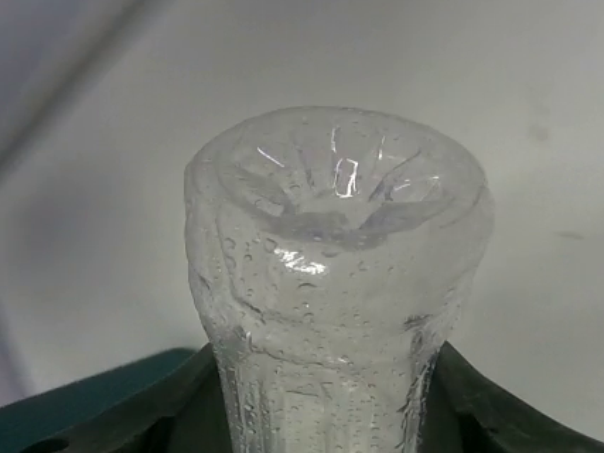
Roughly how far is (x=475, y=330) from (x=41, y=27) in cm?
38.2

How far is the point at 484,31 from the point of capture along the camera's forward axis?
11.02 inches

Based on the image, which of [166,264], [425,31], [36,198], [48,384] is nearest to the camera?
[425,31]

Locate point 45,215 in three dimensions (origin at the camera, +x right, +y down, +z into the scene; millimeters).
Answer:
(-260, -10, 594)

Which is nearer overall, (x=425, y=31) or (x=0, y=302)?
(x=425, y=31)

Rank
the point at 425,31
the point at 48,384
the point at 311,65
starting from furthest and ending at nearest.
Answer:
the point at 48,384 > the point at 311,65 > the point at 425,31

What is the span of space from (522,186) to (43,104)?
46.0 cm

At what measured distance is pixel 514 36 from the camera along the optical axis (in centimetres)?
27.1

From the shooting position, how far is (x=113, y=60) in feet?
1.57

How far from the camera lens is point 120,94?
0.48 m

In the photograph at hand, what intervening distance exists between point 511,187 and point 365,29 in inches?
4.82

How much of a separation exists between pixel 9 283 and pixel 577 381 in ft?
2.08

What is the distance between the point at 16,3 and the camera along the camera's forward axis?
40.8 centimetres

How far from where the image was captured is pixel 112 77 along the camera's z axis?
0.48 metres

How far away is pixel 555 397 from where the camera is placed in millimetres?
285

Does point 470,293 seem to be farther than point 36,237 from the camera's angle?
No

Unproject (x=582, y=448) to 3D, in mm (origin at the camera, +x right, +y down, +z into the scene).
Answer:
(35, 28, 66)

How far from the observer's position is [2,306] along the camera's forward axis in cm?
69.5

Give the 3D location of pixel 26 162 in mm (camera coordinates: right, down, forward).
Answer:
(-282, -65, 603)

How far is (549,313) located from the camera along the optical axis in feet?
0.92

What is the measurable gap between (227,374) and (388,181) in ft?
0.24

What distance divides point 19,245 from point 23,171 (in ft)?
0.30

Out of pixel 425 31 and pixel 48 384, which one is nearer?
pixel 425 31
